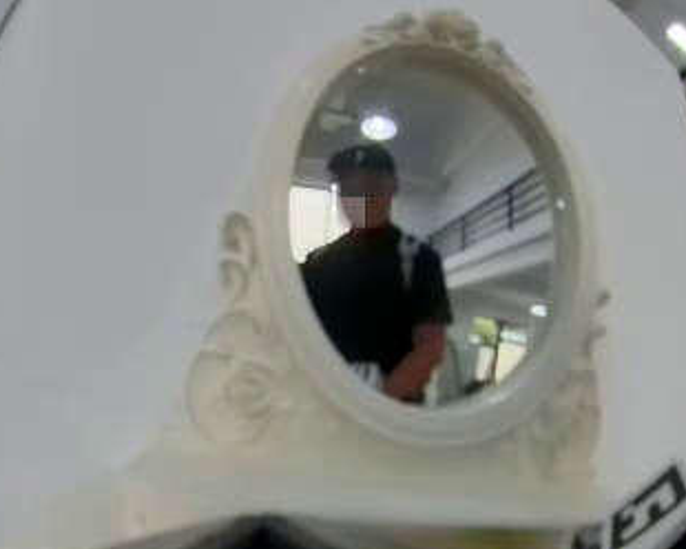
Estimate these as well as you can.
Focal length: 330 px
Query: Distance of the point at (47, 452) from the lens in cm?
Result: 34.0
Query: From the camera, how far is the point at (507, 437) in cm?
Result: 44.6
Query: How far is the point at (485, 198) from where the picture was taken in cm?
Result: 56.0
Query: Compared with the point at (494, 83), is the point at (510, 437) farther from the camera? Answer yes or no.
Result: no
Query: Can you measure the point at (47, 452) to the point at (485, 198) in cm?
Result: 82.9
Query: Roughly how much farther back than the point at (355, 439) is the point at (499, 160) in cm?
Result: 17.2
